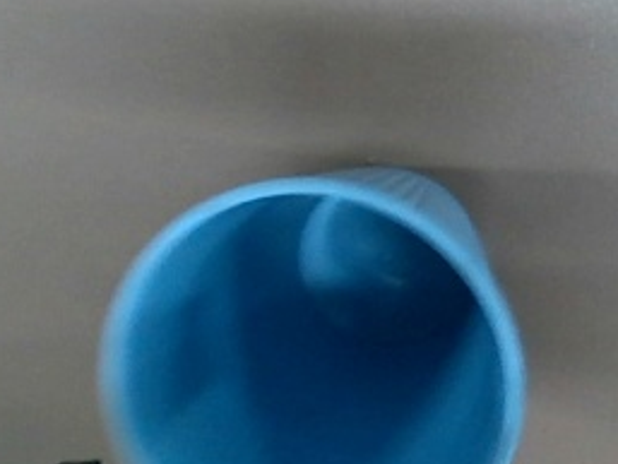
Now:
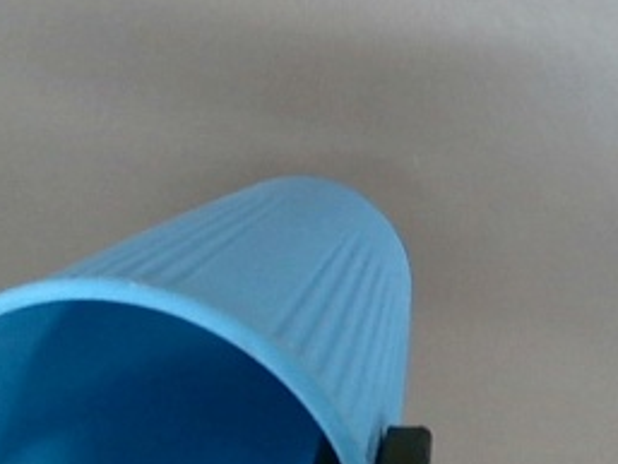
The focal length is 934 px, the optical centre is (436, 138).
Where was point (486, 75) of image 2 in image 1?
[444, 37]
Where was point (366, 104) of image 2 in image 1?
[297, 90]
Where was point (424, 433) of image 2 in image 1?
on the gripper
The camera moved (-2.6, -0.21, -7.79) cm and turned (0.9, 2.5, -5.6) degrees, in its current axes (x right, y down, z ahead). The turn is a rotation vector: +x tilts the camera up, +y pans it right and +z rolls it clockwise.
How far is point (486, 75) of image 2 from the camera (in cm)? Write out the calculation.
Match in image 1: (444, 37)
Lens distortion: small
Corrected for the turn = (444, 37) rotated by (-0.9, -2.5, 5.6) degrees = (412, 51)
Parallax in x = 412 - 486 = -74 px
Pixels from centre = 412 - 436 = -24 px
Depth = (focal length × move right - pixels from centre × move ahead) / parallax = (934 × (-2.6) - (-24) × (-7.79)) / (-74) = (-2428.4 - 186.96) / (-74) = -2615.36 / (-74) = 35.3 cm
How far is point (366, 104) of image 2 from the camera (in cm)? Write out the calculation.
Match in image 1: (297, 90)
Lens distortion: small
Corrected for the turn = (297, 90) rotated by (-0.9, -2.5, 5.6) degrees = (260, 89)
Parallax in x = 260 - 366 = -106 px
Pixels from centre = 260 - 436 = -176 px
Depth = (focal length × move right - pixels from centre × move ahead) / parallax = (934 × (-2.6) - (-176) × (-7.79)) / (-106) = (-2428.4 - 1371.04) / (-106) = -3799.44 / (-106) = 35.8 cm
